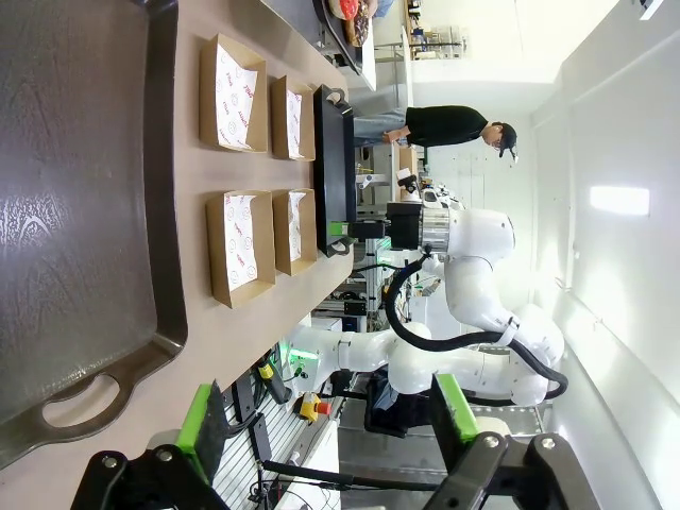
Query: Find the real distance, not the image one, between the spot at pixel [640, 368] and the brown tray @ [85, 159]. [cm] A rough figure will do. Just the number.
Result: 305
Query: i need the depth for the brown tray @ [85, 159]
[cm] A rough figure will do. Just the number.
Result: 26
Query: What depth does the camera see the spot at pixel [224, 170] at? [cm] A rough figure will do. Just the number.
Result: 48
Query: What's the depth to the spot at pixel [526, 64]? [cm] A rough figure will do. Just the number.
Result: 334
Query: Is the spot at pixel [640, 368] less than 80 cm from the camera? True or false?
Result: False
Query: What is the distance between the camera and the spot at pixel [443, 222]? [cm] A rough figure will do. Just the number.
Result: 66
